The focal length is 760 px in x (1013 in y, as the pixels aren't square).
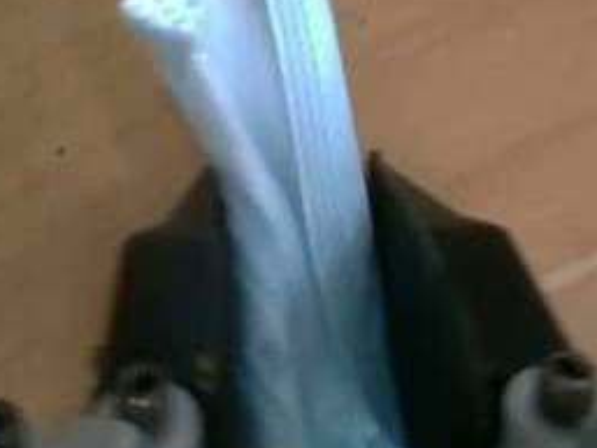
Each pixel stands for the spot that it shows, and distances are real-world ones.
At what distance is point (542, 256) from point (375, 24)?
48 millimetres

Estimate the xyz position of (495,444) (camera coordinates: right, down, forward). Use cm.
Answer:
(2.4, 2.1, 9.6)

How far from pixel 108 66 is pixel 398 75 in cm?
5.9

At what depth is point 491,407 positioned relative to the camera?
0.312ft

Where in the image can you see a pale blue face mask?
(270, 210)

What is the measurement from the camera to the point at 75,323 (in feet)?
0.418

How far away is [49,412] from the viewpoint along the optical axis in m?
0.121

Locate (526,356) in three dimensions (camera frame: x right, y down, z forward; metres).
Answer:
(0.028, 0.012, 0.097)

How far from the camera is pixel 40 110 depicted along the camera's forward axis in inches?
5.53

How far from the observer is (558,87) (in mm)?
159

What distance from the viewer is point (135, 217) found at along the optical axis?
0.136m

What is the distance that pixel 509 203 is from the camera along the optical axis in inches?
5.81

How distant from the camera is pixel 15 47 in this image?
145 millimetres

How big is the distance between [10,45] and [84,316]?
0.047m

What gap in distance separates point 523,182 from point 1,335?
0.328 feet
